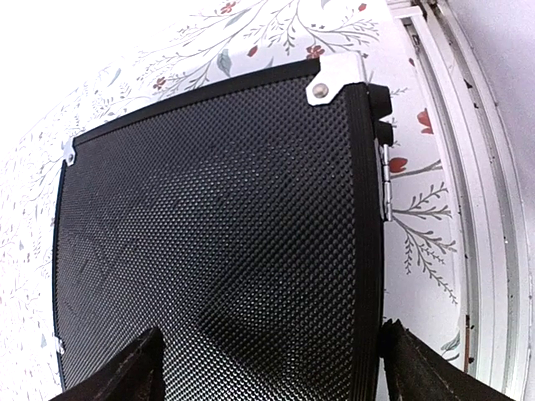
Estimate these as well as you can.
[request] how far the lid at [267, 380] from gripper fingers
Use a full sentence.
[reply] From the fingertips, the distance to the lid at [267, 380] comes to 1.2 inches.
